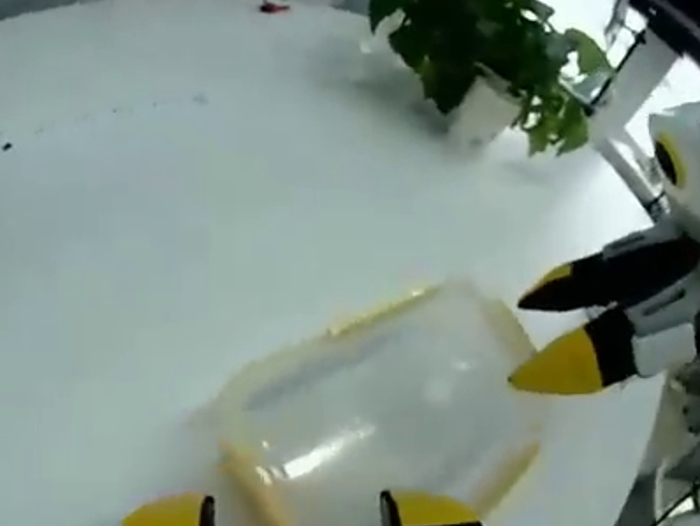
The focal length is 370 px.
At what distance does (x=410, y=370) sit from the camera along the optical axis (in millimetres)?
250

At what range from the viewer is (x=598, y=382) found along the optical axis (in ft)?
0.465

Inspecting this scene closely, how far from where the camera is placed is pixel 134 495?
13.5 centimetres

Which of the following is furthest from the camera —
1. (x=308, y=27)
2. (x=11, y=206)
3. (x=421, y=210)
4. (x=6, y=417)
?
(x=308, y=27)

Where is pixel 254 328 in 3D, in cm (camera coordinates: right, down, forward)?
(-5.8, 3.9, 22.1)

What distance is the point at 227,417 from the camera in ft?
0.594

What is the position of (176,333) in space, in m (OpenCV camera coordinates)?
(-0.100, 0.039, 0.198)

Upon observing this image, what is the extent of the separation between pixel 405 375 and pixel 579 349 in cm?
12.7

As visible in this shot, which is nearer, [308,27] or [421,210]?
[421,210]

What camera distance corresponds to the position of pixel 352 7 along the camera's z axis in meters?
1.322

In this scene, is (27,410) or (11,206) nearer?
(27,410)

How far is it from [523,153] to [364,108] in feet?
1.234

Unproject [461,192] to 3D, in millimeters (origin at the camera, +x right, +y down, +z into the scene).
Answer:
(136, -87, 435)

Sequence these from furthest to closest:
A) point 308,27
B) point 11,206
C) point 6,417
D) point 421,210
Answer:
1. point 308,27
2. point 421,210
3. point 11,206
4. point 6,417

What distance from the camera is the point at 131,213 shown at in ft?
0.768

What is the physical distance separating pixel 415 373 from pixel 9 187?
349 mm

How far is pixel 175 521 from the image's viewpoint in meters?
0.069

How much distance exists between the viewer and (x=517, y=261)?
40.2 cm

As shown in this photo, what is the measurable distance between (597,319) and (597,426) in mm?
259

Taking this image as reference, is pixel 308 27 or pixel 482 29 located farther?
pixel 308 27

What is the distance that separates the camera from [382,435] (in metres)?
0.212

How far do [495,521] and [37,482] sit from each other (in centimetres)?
28.9

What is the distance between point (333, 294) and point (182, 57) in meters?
0.397
